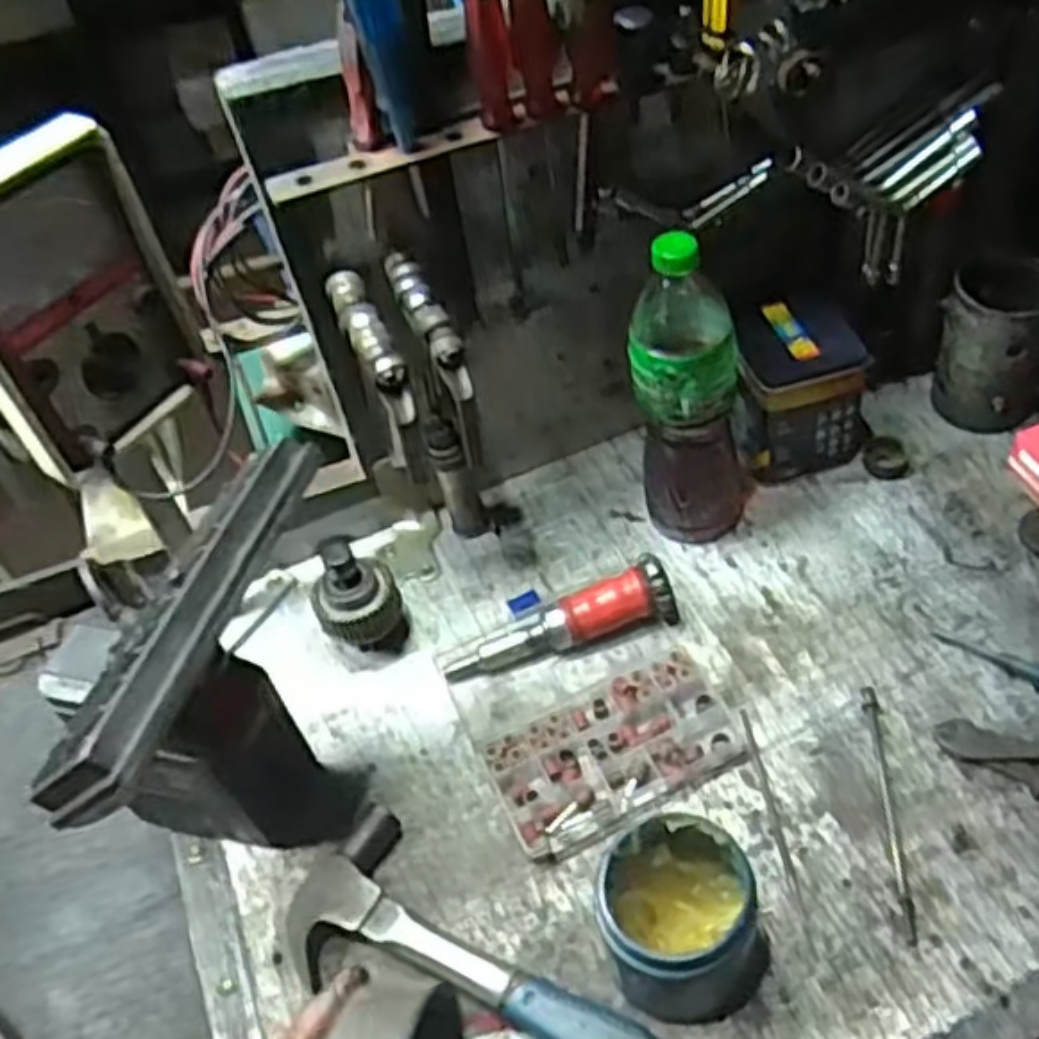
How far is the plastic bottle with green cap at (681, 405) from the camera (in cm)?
79.1
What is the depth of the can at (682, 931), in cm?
61.1
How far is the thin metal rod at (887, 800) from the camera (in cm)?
69.8
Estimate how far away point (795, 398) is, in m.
0.830
